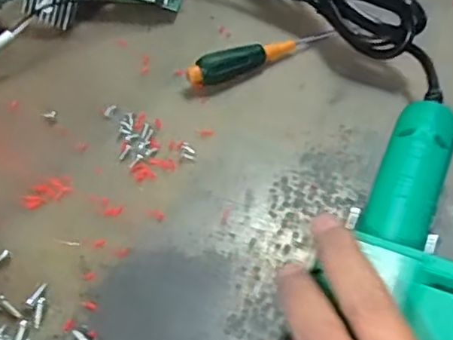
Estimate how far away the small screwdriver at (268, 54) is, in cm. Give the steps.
Edge pixels: (186, 72), (334, 34)
True size across the view ≈ 10.0 cm
Size in the image = √((334 - 186)² + (72 - 34)²) = 153 px
Focal length ≈ 580 px
Distance = focal length · true size / size in the image = 580 · 10.0 / 153 = 37.9 cm
